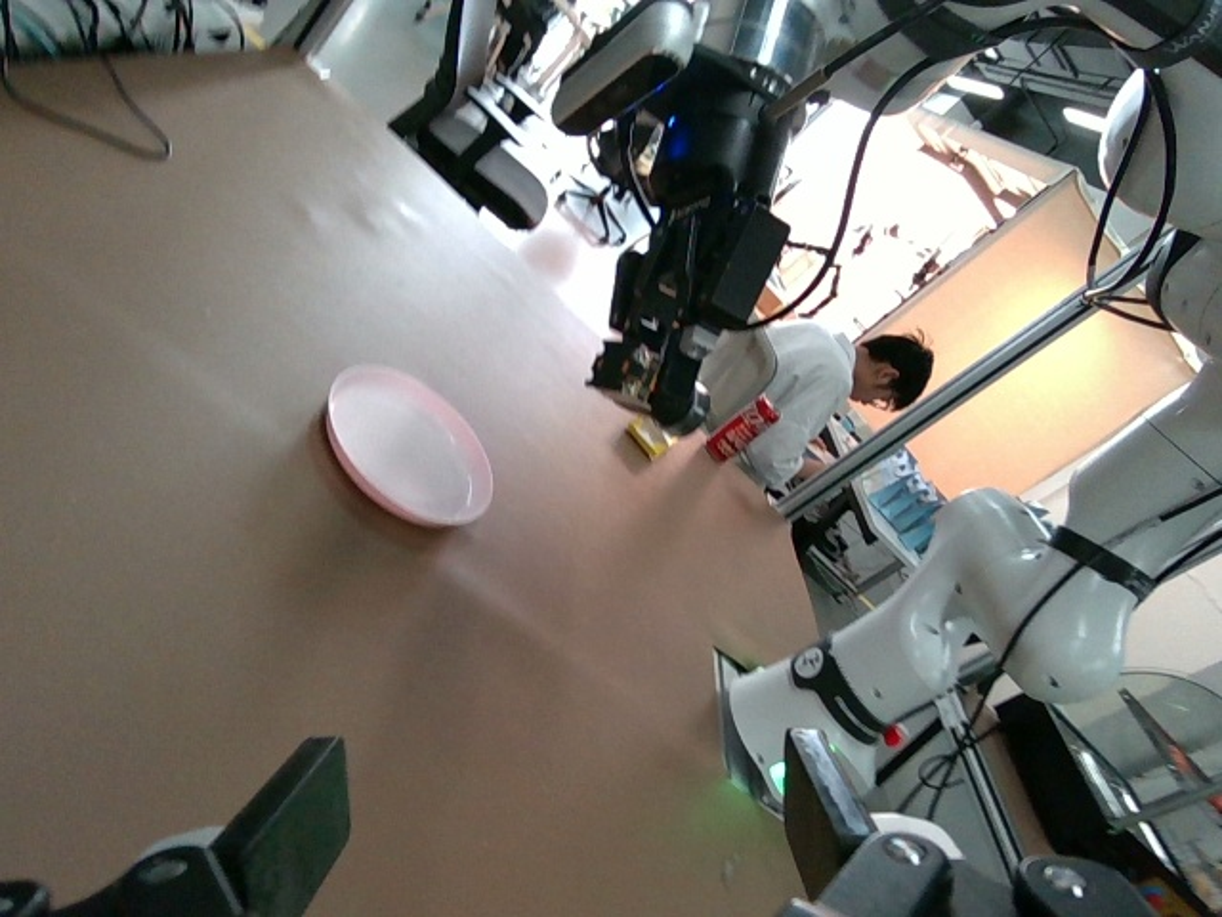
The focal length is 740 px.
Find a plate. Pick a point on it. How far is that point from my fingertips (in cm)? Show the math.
Where the fingertips would meet: at (570, 746), depth ≈ 16.4 cm
Plate: at (409, 449), depth ≈ 74.3 cm
Forward = object depth − fingertip depth = 74.3 − 16.4 = 57.9 cm
Right of the fingertips ≈ -19.8 cm
Down from the fingertips ≈ -7.9 cm
Total distance = √(forward² + right² + down²) = √(57.9² + (-19.8)² + (-7.9)²) = 61.7 cm
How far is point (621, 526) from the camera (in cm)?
100.3
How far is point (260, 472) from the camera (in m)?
0.590
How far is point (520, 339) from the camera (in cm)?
113.5
